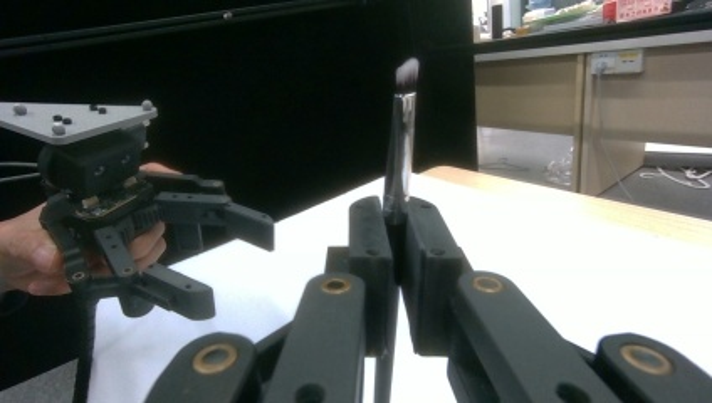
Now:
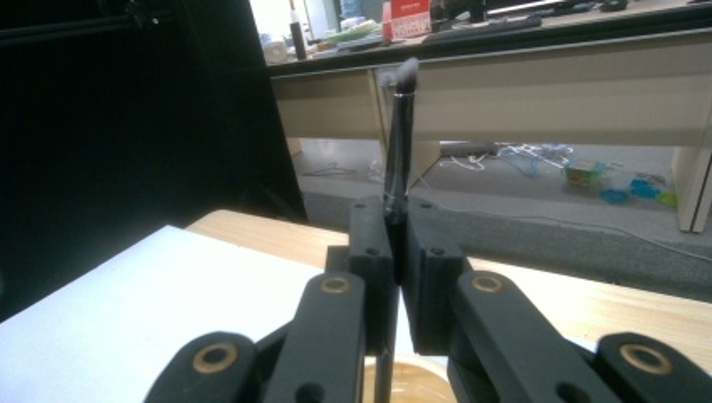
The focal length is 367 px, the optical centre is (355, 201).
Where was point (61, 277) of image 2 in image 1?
[269, 213]
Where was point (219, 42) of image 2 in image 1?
[429, 19]
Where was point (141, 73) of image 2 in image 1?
[356, 45]
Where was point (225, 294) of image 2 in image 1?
[492, 230]
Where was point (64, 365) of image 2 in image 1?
hidden
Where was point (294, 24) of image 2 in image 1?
[497, 6]
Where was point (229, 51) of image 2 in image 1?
[437, 27]
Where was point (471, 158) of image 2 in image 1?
[688, 173]
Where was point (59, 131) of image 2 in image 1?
[289, 90]
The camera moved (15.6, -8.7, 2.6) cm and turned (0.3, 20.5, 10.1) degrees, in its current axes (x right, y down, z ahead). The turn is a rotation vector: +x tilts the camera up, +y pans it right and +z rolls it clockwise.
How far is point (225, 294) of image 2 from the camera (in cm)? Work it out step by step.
In image 1: (492, 230)
Lens distortion: small
With the camera's turn undone = (492, 230) rotated by (-0.3, -20.5, -10.1) degrees = (358, 218)
Shift in x = 358 − 225 = 133 px
Pixels from centre = 358 − 355 = 3 px
Depth = (focal length × move right − pixels from centre × move ahead) ÷ shift = (367 × 15.6 − 3 × 2.6) ÷ 133 = (5725.2 − 7.8) ÷ 133 = 5717.4 ÷ 133 = 43.0 cm
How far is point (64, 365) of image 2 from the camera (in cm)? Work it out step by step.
In image 1: hidden, so can't triangulate
Depth ≈ 37.2 cm
